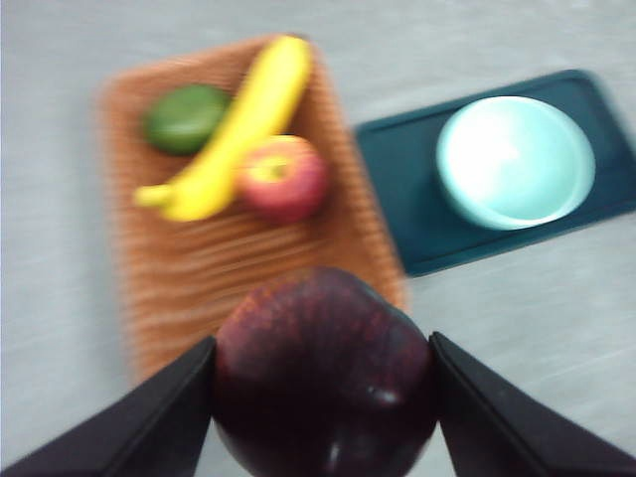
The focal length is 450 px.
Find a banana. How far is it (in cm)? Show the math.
Pixel: (238, 124)
Opposite edges: (165, 217), (311, 54)
Apparent size = sqrt((311 - 165)^2 + (217 - 54)^2) = 219 px
True size ≈ 19.3 cm
Depth = focal length * true size / apparent size = 450 * 19.3 / 219 = 39.7 cm
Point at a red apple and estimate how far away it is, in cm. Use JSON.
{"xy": [283, 177], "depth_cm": 34.9}
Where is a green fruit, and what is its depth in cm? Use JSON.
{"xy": [184, 118], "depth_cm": 38.6}
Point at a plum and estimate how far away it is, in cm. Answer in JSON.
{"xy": [326, 378], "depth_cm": 9.1}
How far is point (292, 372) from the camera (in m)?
0.092
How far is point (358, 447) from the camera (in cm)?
8.9
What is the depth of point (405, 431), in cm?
9.4
